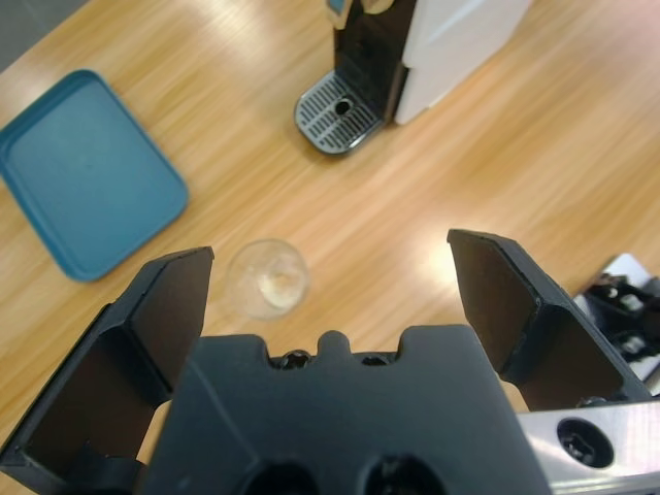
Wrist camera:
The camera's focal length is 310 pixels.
Less than 100 millimetres from the camera: is that where point (595, 343) is? -> Yes.
Is point (459, 81) less than 870 millimetres away from where the picture was taken? -> Yes.
What depth does the camera see point (394, 203) at? I need it in millimetres. Roughly is fine. -> 353
Please determine how far apart point (378, 191) and point (394, 203) are. I need it in millimetres. Roughly is fine. -> 23
What distance is there between point (595, 343) and point (459, 81)? I need it in millimetres. Roughly is fine. -> 386
